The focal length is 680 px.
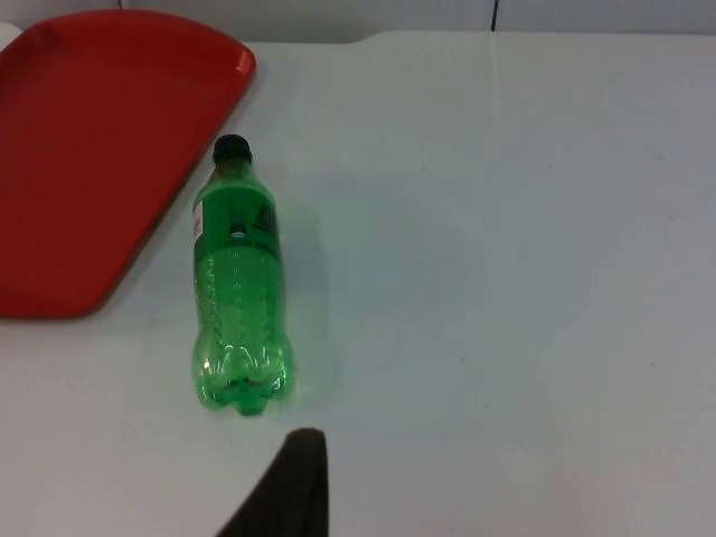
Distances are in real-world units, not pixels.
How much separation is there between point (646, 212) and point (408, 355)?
237 millimetres

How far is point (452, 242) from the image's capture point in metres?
0.530

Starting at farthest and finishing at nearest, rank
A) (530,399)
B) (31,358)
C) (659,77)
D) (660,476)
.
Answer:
1. (659,77)
2. (31,358)
3. (530,399)
4. (660,476)

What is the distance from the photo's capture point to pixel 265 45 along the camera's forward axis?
0.717 meters

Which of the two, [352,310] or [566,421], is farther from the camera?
[352,310]

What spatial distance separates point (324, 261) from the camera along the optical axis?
0.521 m

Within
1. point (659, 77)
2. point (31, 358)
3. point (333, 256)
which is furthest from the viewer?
point (659, 77)

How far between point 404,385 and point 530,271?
0.139m

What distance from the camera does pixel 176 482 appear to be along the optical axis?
16.10 inches

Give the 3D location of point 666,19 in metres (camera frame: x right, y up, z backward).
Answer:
(0.318, 0.277, -0.707)

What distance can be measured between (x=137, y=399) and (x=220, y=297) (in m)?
0.088

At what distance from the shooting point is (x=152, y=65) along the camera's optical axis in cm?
69.0

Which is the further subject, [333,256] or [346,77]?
[346,77]

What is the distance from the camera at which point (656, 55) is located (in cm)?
68.9

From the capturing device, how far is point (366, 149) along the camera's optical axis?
605 millimetres

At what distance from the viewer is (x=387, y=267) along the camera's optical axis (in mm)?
515

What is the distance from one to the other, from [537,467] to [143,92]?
49.8cm

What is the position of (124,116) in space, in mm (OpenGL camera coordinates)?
(-215, 159, -636)

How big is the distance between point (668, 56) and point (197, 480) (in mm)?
602

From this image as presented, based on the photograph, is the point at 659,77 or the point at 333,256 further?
the point at 659,77

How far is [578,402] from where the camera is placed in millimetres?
438

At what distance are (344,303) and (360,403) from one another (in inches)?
3.29

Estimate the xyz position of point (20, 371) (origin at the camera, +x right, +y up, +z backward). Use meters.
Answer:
(-0.226, -0.056, -0.462)
